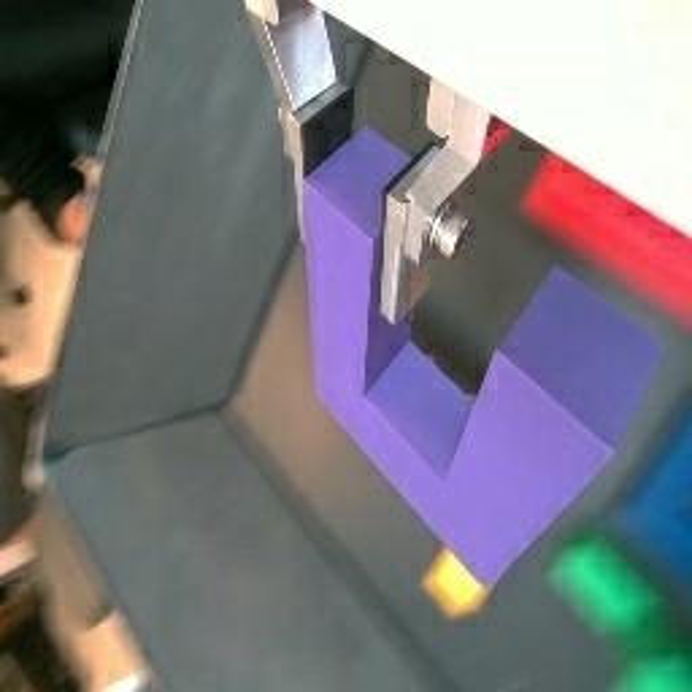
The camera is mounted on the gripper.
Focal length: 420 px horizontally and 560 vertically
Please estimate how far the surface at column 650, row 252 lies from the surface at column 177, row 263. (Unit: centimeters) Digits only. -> 45.7
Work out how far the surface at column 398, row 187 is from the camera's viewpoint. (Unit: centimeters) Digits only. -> 11.2
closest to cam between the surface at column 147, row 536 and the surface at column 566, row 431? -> surface at column 566, row 431
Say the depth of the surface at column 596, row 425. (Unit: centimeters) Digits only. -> 9.9
